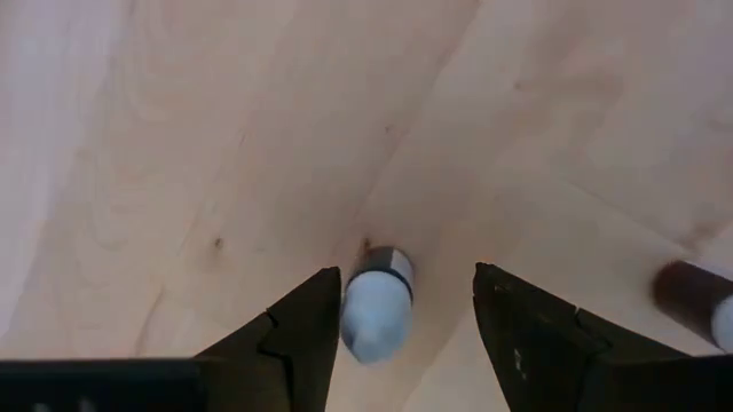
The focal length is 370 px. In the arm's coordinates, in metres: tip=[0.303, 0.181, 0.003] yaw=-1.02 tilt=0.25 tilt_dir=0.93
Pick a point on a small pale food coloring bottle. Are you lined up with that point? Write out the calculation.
Small pale food coloring bottle: at (376, 308)
Spot straight below the gripper: (404, 274)
Error right in the image: about -0.006 m
Error up in the image: about -0.001 m
Image right, in the arm's axes = (cos(yaw), sin(yaw)) = (cos(-1.02), sin(-1.02)) = (0.523, -0.852)
Image up, in the arm's axes = (-sin(yaw), cos(yaw)) = (0.852, 0.523)
Move = error right * image right + error up * image up = -0.006 * (0.523, -0.852) + (-0.001) * (0.852, 0.523) = (-0.004, 0.005) m
Goal = tip + move = (0.303, 0.181) + (-0.004, 0.005) = (0.299, 0.186) m
Distance to move = sqrt((-0.004)^2 + 0.005^2) = 0.006 m
Lined up (within 0.02 m)? 0.006 < 0.02, so yes
